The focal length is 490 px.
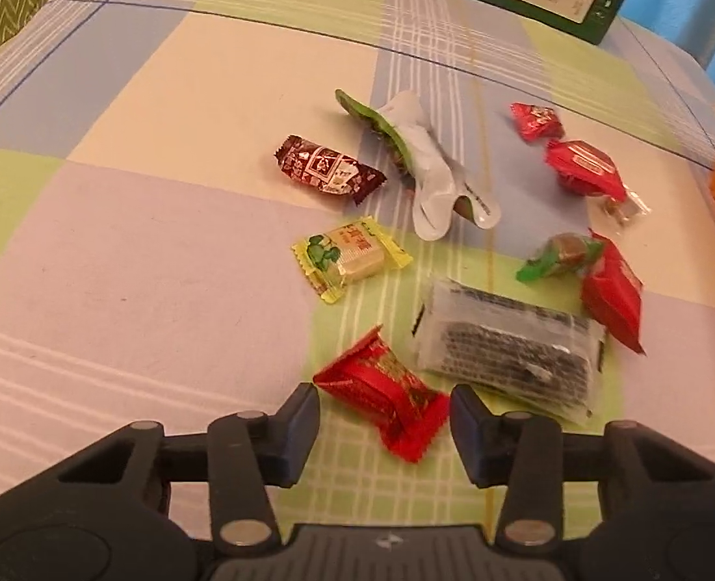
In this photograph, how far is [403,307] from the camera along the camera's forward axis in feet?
0.678

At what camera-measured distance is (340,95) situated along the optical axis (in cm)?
24.9

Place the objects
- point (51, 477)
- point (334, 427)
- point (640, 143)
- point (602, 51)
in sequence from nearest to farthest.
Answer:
point (51, 477)
point (334, 427)
point (640, 143)
point (602, 51)

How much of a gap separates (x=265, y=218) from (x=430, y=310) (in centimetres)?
8.6

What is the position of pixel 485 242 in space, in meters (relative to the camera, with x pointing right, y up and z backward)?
(0.065, 0.024, -0.238)

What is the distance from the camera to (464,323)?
184mm

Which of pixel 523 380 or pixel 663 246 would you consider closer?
pixel 523 380

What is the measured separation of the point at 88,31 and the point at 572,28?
47.0 centimetres

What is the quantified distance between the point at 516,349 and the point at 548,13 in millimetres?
429

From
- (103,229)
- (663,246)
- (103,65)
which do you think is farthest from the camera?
(663,246)

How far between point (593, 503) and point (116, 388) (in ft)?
0.631

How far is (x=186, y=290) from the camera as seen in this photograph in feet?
0.615

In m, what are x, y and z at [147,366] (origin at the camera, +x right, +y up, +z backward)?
(-0.078, -0.028, -0.167)

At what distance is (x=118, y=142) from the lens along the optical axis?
22.1 centimetres

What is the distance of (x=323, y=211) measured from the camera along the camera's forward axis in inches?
8.87

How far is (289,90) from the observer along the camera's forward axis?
0.891ft

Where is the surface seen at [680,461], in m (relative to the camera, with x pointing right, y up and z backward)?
(0.061, -0.033, -0.073)

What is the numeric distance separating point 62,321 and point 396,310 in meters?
0.138

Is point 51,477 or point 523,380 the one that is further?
point 523,380

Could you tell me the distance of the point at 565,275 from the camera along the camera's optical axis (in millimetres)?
237

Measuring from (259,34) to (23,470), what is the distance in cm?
29.7

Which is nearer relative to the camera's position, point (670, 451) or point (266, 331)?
point (670, 451)

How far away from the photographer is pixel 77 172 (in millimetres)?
206
